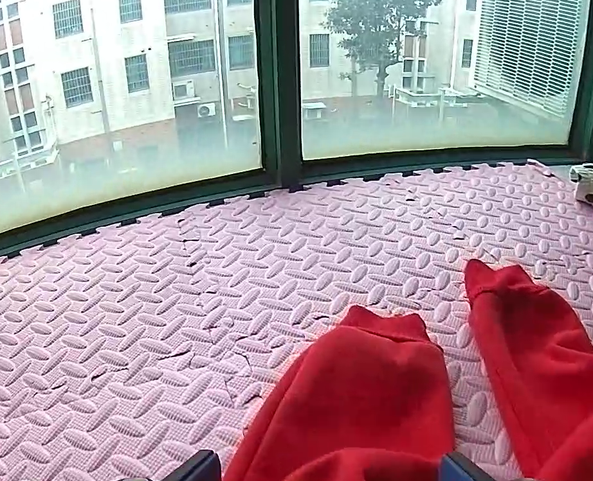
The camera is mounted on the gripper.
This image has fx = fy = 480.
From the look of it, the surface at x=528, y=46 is 28.9 inches from the camera.
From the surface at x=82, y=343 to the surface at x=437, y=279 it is 13.6 inches.
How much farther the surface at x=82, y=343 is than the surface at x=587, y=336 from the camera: 2.1 inches.
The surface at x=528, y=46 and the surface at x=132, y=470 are 33.6 inches apart.
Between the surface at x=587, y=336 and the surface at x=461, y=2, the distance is 22.2 inches.
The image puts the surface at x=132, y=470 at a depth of 11.0 inches.
